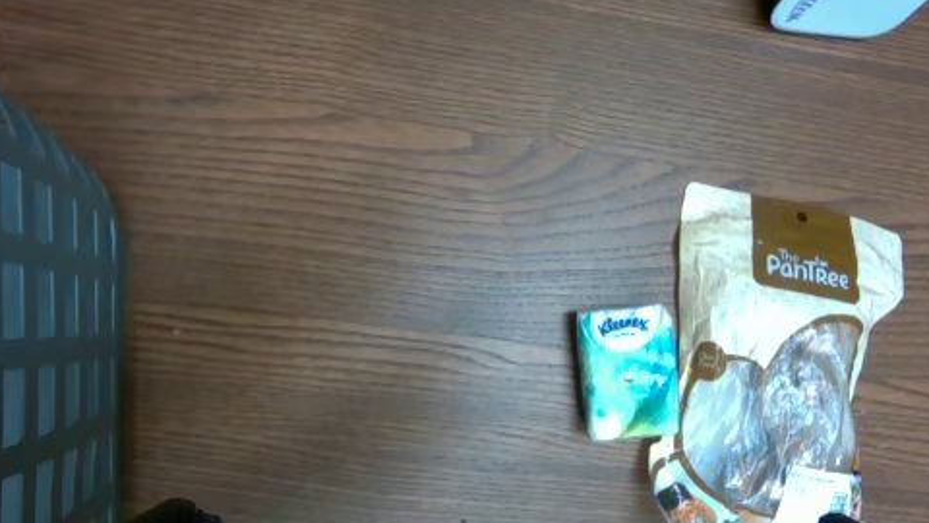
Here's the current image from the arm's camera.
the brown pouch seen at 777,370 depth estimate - 38 cm
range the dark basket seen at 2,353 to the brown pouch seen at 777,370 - 37 cm
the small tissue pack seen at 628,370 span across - 6 cm
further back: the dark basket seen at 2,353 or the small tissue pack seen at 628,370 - the small tissue pack
